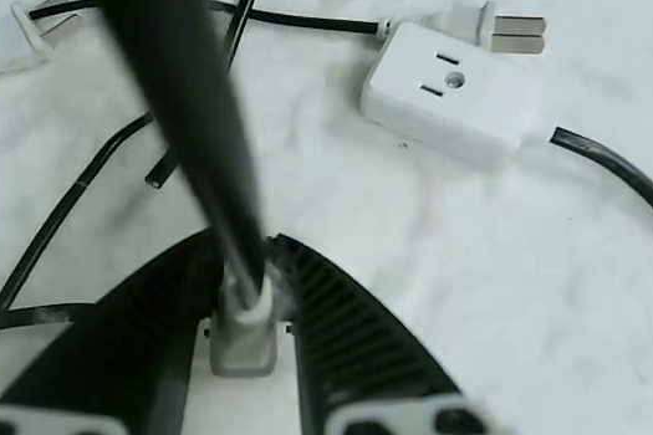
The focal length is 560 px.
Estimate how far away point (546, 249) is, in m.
0.164
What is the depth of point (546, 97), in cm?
18.2
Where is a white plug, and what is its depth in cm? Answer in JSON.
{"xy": [442, 92], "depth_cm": 16.4}
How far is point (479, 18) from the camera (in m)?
0.192
